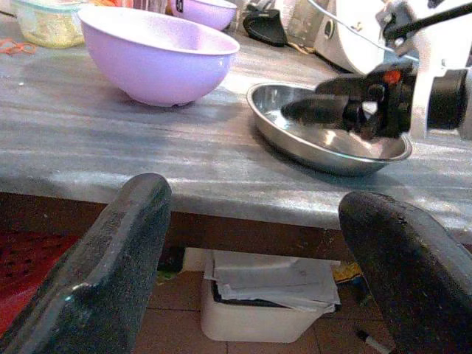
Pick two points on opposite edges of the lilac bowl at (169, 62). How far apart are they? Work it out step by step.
Physical span ≈ 12.1 cm
Opposite edges: (84, 41), (224, 76)
Span in pixels = sqrt((224 - 84)^2 + (76 - 41)^2) = 144 px
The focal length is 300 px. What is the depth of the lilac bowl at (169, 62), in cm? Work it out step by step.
Distance from the camera = focal length * physical span / span in pixels = 300 * 12.1 / 144 = 25.2 cm
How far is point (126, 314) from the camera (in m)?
0.067
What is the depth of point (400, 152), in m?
0.258
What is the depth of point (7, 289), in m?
0.376
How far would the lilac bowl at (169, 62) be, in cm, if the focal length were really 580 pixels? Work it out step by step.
Distance from the camera = focal length * physical span / span in pixels = 580 * 12.1 / 144 = 48.7 cm
